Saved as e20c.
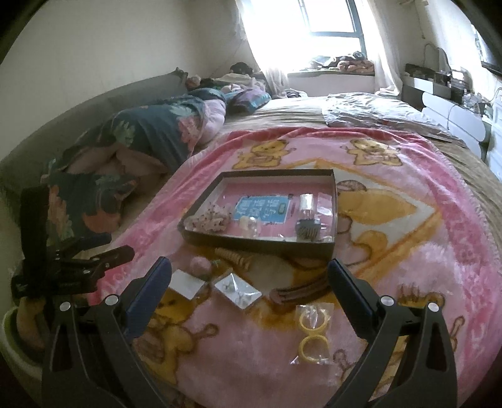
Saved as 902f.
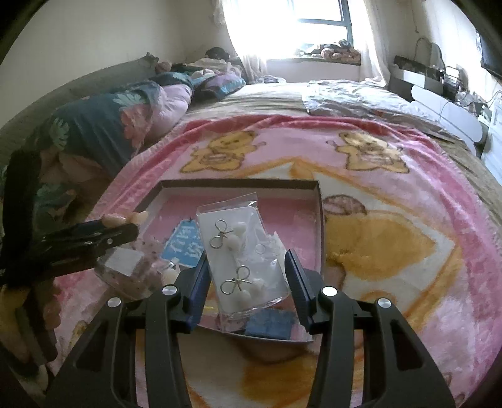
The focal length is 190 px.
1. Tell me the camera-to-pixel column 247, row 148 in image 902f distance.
About 47.3cm
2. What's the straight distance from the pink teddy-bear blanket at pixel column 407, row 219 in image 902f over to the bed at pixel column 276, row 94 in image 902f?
About 103.3cm
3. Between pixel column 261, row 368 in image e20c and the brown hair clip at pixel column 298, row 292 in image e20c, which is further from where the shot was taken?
The brown hair clip at pixel column 298, row 292 in image e20c
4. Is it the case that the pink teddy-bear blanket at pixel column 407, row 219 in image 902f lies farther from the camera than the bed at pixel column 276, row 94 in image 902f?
No
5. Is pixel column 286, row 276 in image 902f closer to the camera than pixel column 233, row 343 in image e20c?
Yes
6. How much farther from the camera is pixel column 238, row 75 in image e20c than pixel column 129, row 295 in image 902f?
191.7cm
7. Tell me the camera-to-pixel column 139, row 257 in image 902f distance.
About 21.1cm
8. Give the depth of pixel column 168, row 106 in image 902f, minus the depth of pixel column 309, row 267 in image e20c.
40.7cm
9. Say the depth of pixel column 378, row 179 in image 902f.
About 31.2cm
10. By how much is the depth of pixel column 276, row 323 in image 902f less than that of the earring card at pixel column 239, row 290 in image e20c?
10.5cm
